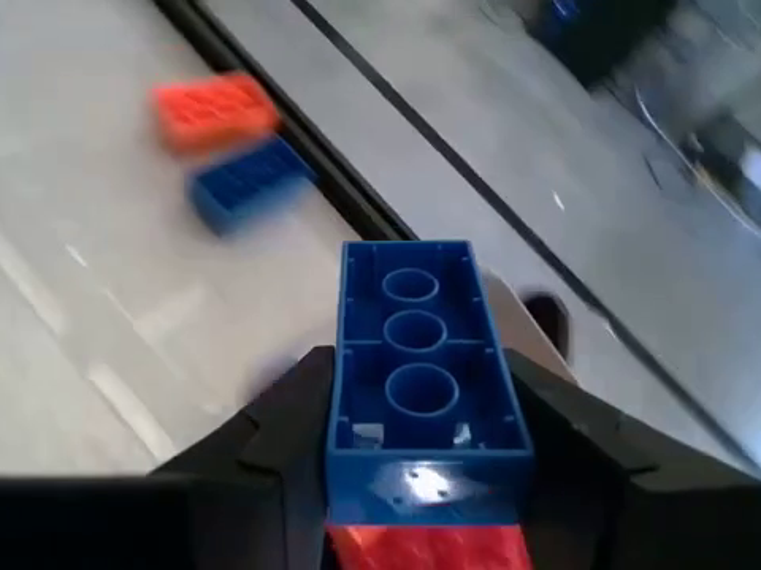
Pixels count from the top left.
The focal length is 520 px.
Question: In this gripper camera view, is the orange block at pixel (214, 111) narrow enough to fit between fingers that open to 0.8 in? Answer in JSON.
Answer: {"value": false}

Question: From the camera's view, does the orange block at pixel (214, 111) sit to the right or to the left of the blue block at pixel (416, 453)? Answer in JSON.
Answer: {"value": "left"}

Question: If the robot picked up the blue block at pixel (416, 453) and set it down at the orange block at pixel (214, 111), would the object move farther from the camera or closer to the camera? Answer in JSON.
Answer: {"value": "farther"}

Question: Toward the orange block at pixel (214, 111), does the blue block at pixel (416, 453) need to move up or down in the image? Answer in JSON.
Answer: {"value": "up"}

